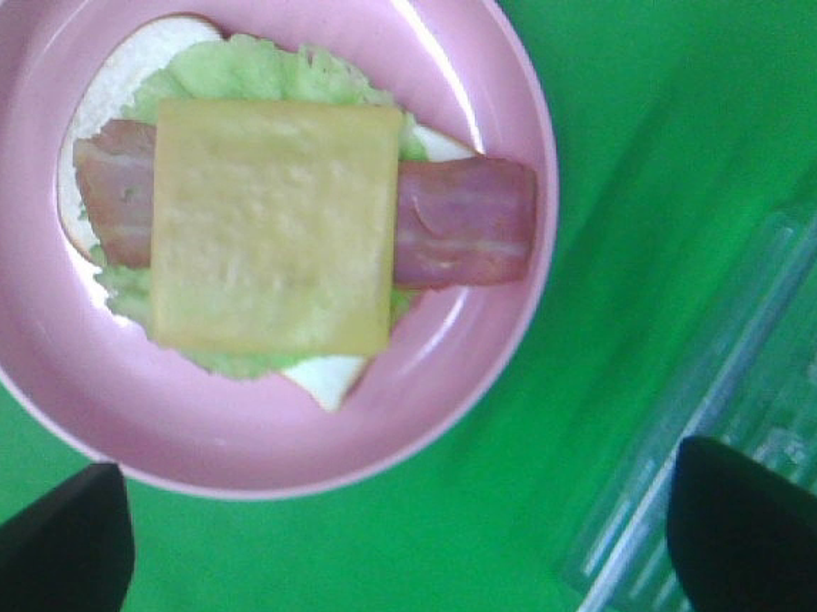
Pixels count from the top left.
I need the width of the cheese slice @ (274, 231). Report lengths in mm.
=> About 79mm
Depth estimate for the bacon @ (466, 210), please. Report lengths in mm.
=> About 247mm
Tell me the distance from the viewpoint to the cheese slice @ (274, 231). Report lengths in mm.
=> About 238mm
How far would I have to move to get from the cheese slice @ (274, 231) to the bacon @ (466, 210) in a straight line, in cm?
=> About 6.6cm
